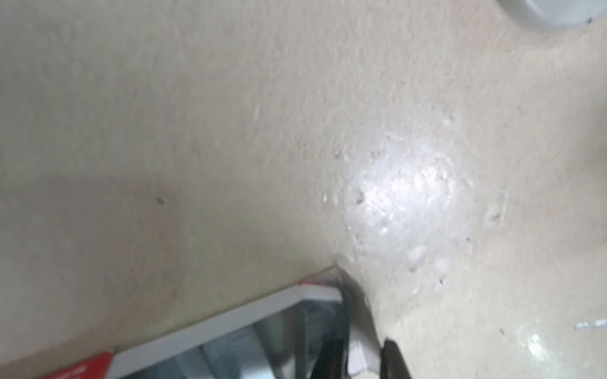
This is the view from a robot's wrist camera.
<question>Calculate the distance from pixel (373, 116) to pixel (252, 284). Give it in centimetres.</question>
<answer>5.0 centimeters</answer>
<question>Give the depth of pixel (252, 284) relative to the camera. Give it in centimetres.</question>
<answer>9.5 centimeters</answer>
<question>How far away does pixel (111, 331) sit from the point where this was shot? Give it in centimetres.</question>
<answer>9.5 centimeters</answer>
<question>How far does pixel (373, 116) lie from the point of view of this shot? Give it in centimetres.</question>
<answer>8.1 centimeters</answer>
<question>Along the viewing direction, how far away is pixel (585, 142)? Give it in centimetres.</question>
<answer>9.1 centimeters</answer>
